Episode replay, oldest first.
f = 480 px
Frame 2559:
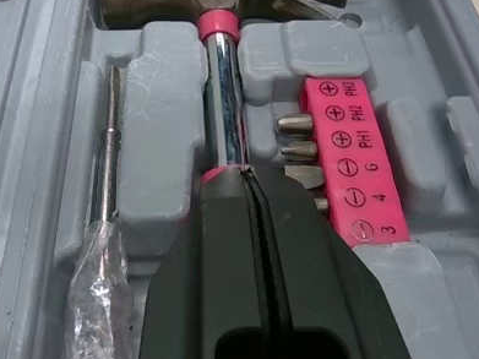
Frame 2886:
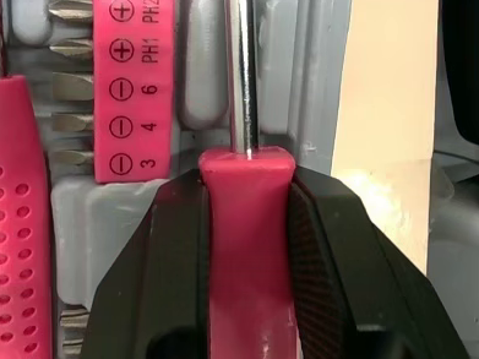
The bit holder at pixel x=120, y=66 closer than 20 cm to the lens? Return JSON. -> {"answer": true}
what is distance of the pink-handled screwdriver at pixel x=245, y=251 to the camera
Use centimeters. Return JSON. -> {"answer_cm": 9.0}
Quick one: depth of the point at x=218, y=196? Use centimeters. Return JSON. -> {"answer_cm": 8.8}
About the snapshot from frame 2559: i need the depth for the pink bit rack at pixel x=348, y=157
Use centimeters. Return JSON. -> {"answer_cm": 11.2}
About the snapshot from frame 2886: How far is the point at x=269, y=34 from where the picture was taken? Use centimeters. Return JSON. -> {"answer_cm": 9.5}
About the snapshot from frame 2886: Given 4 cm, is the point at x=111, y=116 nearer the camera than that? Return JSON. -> {"answer": false}
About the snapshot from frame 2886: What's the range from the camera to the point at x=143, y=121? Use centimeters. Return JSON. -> {"answer_cm": 9.5}
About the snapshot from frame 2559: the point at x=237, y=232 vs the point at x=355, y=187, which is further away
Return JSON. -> {"answer": "point at x=355, y=187"}
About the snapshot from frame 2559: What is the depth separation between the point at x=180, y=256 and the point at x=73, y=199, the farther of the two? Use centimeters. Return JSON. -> {"answer_cm": 2.3}
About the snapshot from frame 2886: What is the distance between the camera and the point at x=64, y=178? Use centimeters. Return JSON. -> {"answer_cm": 10.1}
